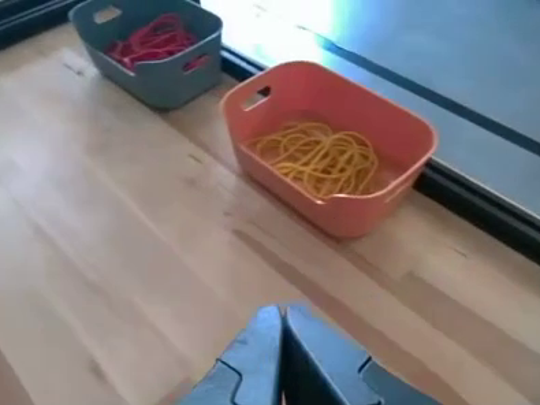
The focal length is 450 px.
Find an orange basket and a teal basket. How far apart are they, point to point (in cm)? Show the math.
Orange basket: pixel (306, 93), depth ≈ 39.2 cm
Teal basket: pixel (105, 19), depth ≈ 47.7 cm
Gap across the image ≈ 23.3 cm
Depth gap = 47.7 - 39.2 = 8.5 cm
Straight-line distance = √(gap across the image² + depth gap²) = √(23.3² + 8.5²) = 24.8 cm
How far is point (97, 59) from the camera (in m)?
0.460
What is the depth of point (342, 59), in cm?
199.1
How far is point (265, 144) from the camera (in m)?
0.392
